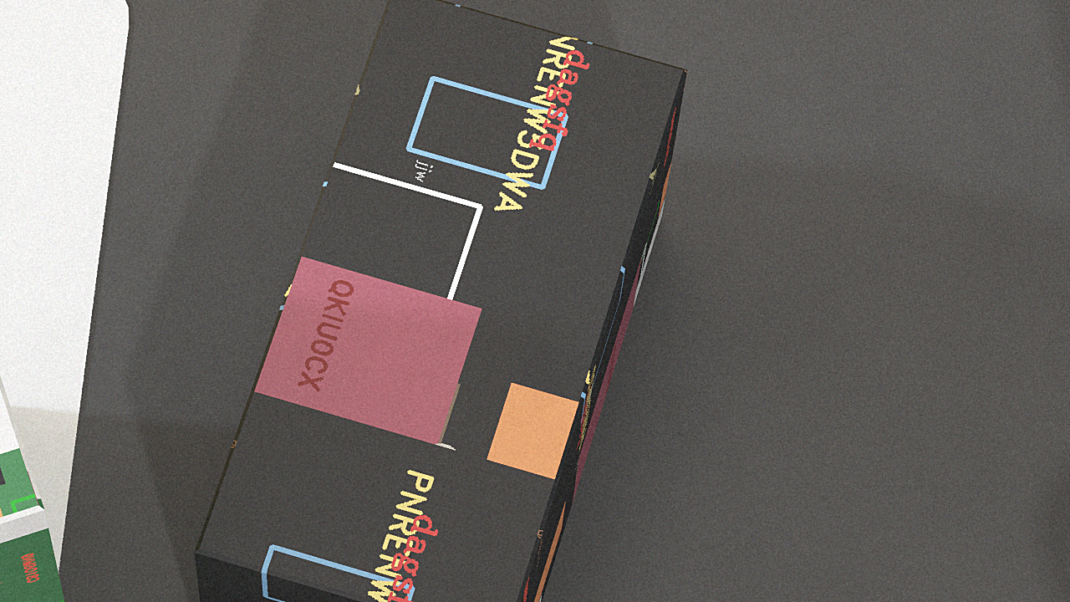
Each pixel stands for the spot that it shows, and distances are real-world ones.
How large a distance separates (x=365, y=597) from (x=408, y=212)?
0.081m

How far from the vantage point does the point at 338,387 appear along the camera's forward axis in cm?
75.9

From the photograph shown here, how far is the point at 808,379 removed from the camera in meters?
0.844

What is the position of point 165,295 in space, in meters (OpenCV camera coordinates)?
(-0.080, -0.001, 0.845)

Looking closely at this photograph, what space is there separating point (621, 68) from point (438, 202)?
48mm

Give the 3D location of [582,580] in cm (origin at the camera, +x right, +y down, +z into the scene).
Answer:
(1.0, 5.9, 82.4)

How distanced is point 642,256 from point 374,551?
110 millimetres

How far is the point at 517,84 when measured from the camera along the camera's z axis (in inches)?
30.95

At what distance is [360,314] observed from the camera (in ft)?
2.510

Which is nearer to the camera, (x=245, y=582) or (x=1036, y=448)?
(x=245, y=582)

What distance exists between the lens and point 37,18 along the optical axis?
34.21 inches

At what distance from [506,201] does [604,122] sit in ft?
0.087

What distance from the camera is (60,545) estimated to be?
82.1cm

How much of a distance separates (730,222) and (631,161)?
0.266ft

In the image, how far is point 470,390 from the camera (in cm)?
76.0

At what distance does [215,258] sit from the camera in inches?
33.42

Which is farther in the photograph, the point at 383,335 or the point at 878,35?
the point at 878,35

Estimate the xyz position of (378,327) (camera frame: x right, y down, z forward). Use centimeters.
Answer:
(-3.1, 0.5, 76.4)

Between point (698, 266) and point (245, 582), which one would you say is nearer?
point (245, 582)

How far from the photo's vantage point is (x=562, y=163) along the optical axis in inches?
30.70

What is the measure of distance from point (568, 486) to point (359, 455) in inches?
2.23
